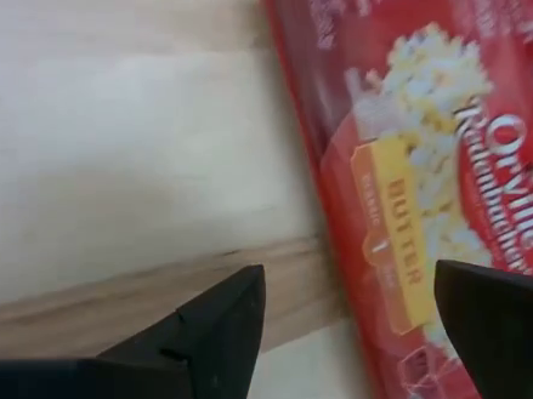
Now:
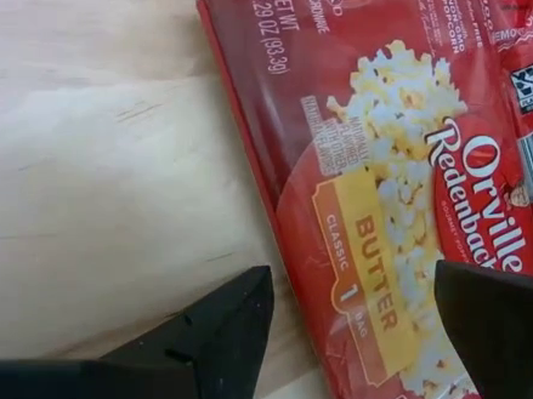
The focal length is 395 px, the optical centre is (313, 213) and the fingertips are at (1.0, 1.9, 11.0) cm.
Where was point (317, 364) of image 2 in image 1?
[348, 312]
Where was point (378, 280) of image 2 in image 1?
[405, 239]
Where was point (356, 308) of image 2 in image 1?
[385, 261]
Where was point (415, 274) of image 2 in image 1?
[440, 237]
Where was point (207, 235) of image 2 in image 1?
[257, 188]
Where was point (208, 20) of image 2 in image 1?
out of view
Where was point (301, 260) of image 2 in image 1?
[339, 212]
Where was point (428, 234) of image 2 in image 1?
[453, 202]
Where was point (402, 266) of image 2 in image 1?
[428, 228]
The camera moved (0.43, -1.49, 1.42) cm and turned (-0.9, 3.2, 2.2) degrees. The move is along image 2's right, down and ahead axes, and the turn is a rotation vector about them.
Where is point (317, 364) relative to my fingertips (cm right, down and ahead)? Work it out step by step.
Match in image 1: (348, 312)
Lens distortion: small
Corrected for the turn = (348, 312) rotated by (0.9, -3.2, -2.2) degrees = (329, 304)
Shift in y = 304 − 364 = -60 px
Pixels from centre = 304 − 213 = 91 px
Depth = (focal length × move down − pixels from centre × move ahead) ÷ shift = (395 × (-1.49) − 91 × 1.42) ÷ (-60) = (-588.55 − 129.22) ÷ (-60) = -717.77 ÷ (-60) = 12.0 cm
Right of the camera = (x − centre x) × depth ÷ focal length = (317 − 313) × 12.0 ÷ 395 = 0.1 cm
Down from the camera = (y − centre y) × depth ÷ focal length = (364 − 213) × 12.0 ÷ 395 = 4.6 cm
From the fingertips = (right, down, depth) − fingertips = (0.1, 4.6, 12.0) − (1.0, 1.9, 11.0) = (-0.9, 2.7, 1.0) cm
Is that point where the fingertips would close? no
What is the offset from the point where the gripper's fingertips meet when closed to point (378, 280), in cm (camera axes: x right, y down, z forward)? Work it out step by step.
Match in image 1: (405, 239)
Lens distortion: small
Corrected for the turn = (405, 239) rotated by (0.9, -3.2, -2.2) degrees = (383, 229)
Shift in y = 229 − 280 = -51 px
Pixels from centre = 229 − 213 = 16 px
Depth = (focal length × move down − pixels from centre × move ahead) ÷ shift = (395 × (-1.49) − 16 × 1.42) ÷ (-51) = (-588.55 − 22.72) ÷ (-51) = -611.27 ÷ (-51) = 12.0 cm
Right of the camera = (x − centre x) × depth ÷ focal length = (378 − 313) × 12.0 ÷ 395 = 2.0 cm
Down from the camera = (y − centre y) × depth ÷ focal length = (280 − 213) × 12.0 ÷ 395 = 2.0 cm
From the fingertips = (right, down, depth) − fingertips = (2.0, 2.0, 12.0) − (1.0, 1.9, 11.0) = (1.0, 0.1, 1.0) cm
Is that point where the fingertips would close? maybe
